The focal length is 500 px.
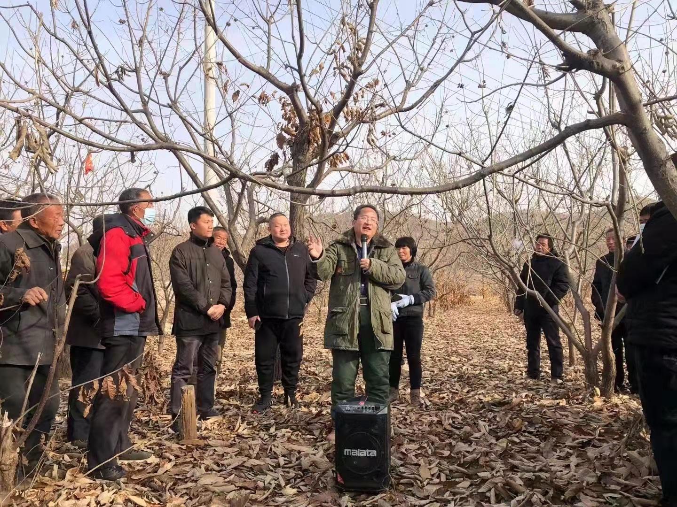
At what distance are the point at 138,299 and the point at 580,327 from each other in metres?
9.56

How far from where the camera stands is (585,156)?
5.71 m

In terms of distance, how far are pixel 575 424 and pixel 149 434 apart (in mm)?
3421

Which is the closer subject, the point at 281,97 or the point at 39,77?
the point at 39,77

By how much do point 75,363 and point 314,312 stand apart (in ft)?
37.2

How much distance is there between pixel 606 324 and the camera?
432 cm

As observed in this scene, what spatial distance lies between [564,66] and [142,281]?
8.98ft

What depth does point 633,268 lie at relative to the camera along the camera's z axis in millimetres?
2531

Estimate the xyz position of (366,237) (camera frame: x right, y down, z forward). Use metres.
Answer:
(0.22, -0.13, 3.91)

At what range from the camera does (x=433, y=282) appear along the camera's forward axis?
5.44 meters

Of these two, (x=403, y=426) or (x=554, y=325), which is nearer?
(x=403, y=426)

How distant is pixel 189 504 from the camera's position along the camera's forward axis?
296cm

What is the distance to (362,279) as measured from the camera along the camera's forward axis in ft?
12.8

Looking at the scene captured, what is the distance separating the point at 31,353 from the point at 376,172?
7239mm

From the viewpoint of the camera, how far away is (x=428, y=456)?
11.8ft

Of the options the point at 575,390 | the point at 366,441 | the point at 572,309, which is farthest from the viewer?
the point at 572,309

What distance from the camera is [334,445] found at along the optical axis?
353cm

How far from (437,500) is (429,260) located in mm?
10419

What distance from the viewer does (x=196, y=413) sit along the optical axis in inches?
171

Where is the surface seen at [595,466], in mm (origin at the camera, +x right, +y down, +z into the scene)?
(1620, 1345, 3164)

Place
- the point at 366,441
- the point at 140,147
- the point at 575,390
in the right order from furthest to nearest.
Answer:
the point at 575,390 > the point at 366,441 > the point at 140,147

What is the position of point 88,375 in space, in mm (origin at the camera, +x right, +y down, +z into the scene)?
(-1947, 954, 3908)

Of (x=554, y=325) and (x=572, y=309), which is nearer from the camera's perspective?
(x=554, y=325)
